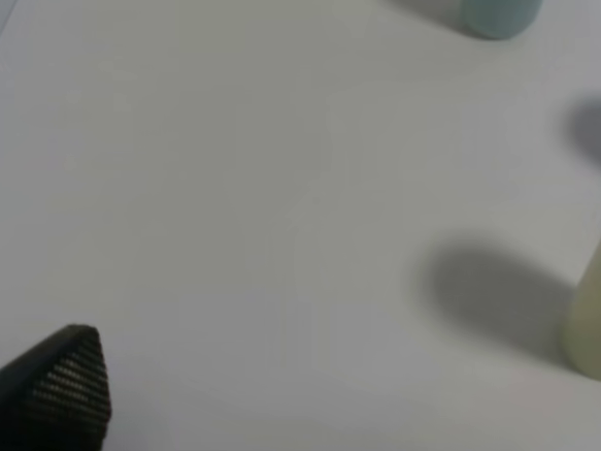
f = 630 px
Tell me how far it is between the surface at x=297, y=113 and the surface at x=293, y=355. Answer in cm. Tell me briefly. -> 18.7 cm or so.
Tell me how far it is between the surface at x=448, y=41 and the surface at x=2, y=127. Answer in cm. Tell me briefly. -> 33.6 cm or so.
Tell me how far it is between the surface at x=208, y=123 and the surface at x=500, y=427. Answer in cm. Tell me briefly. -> 27.0 cm or so.
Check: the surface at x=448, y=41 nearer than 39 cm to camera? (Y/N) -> N
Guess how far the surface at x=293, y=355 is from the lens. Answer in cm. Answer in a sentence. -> I'd say 33.0 cm.
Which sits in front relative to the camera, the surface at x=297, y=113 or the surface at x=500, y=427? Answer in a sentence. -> That's the surface at x=500, y=427.
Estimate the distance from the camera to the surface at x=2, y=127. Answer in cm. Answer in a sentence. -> The depth is 44.3 cm.
